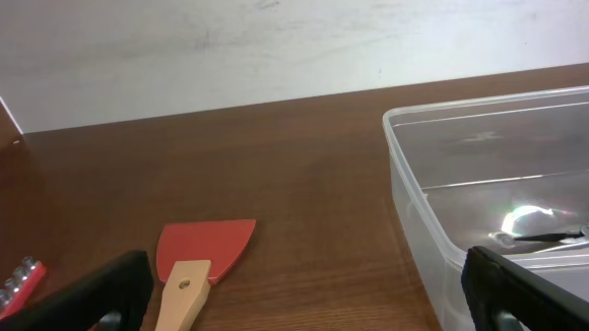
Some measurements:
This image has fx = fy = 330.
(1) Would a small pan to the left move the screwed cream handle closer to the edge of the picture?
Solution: No
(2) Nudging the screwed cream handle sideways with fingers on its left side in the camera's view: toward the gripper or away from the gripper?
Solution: Toward the gripper
